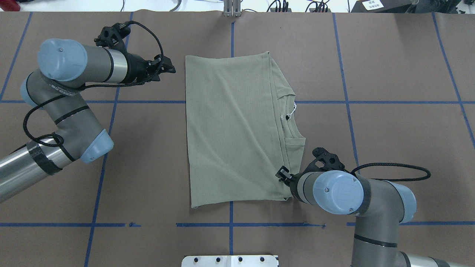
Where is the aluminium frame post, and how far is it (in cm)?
(231, 8), 99.0 cm
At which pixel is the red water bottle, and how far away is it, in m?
(6, 5), 1.121 m
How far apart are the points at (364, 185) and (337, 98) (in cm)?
49.1
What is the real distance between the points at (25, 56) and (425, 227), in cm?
145.0
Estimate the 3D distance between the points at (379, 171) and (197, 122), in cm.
60.2
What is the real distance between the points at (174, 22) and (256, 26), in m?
0.326
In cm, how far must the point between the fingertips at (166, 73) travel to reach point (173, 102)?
14.5
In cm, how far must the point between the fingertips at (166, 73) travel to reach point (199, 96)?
15.4
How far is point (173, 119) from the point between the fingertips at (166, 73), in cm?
16.7
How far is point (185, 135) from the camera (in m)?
0.856
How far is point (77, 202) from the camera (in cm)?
77.3
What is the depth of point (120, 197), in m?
0.785
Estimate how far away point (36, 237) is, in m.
0.736
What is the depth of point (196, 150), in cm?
82.1
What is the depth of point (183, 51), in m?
0.975
